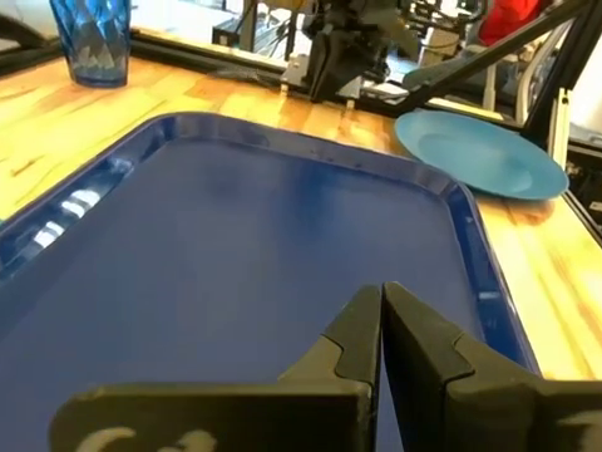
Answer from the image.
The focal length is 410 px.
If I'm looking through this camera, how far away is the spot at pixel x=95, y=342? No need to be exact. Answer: Maybe 24 centimetres.
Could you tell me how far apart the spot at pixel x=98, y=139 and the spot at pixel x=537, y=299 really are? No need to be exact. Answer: That's roughly 45 centimetres.
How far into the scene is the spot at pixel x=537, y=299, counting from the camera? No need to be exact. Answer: Roughly 33 centimetres.
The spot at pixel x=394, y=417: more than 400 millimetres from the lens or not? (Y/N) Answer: N
